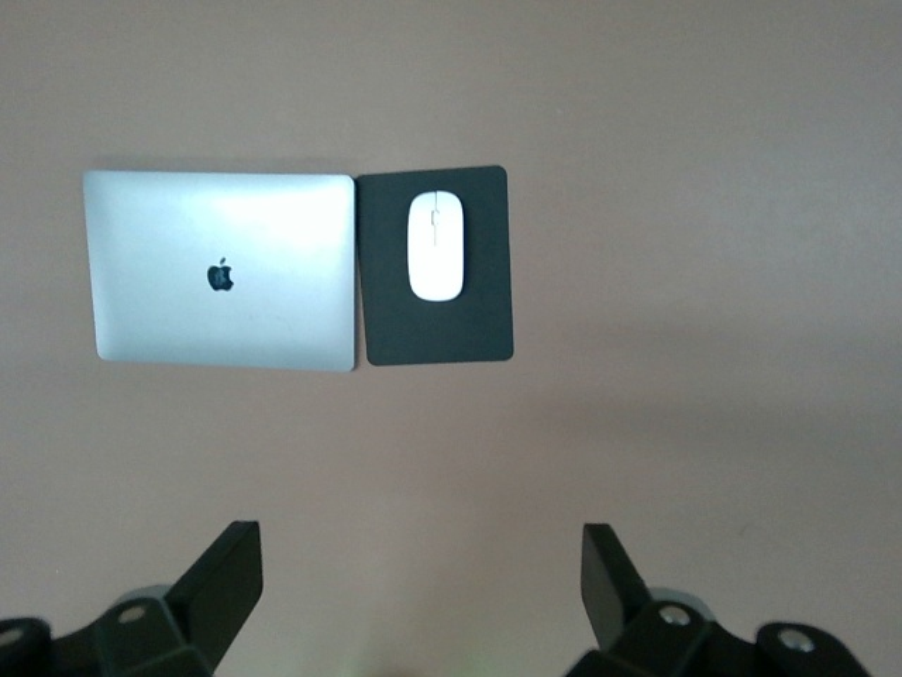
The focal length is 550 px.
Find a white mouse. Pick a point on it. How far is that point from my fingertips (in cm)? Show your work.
Where the fingertips would meet: at (421, 551), depth ≈ 16.4 cm
White mouse: at (437, 210), depth ≈ 57.5 cm
Forward = object depth − fingertip depth = 57.5 − 16.4 = 41.1 cm
Right of the fingertips ≈ -0.8 cm
Down from the fingertips ≈ -20.3 cm
Straight-line distance = √(forward² + right² + down²) = √(41.1² + (-0.8)² + (-20.3)²) = 45.8 cm
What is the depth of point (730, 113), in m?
0.550
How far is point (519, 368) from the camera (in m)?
0.606
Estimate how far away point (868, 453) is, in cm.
59.8
